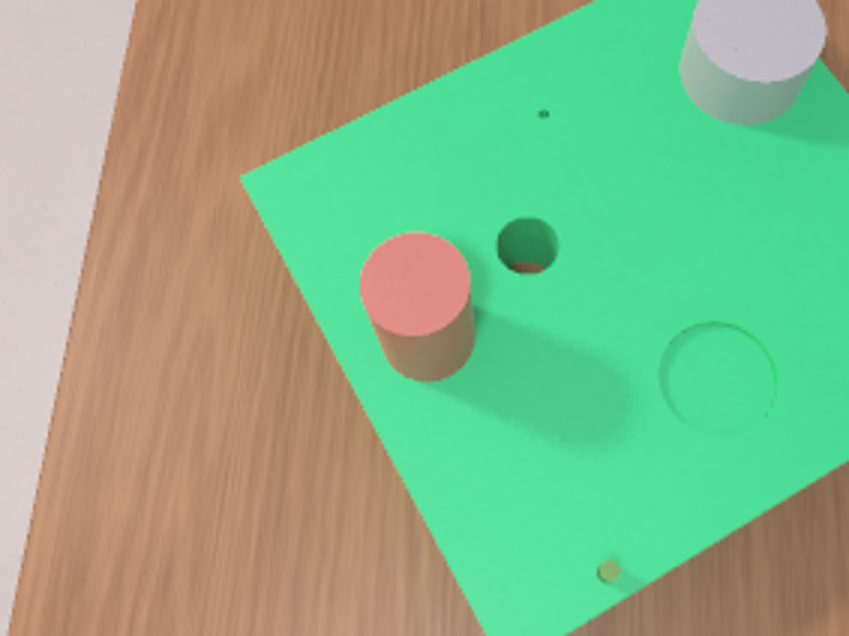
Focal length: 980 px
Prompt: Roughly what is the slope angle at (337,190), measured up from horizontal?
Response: about 0°

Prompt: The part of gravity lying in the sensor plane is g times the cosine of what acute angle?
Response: about 71°

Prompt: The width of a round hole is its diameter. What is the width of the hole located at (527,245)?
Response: about 0.02 m

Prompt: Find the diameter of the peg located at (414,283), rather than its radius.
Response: about 0.03 m

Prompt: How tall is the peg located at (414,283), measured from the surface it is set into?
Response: about 0.05 m

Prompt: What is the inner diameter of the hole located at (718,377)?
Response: about 0.04 m

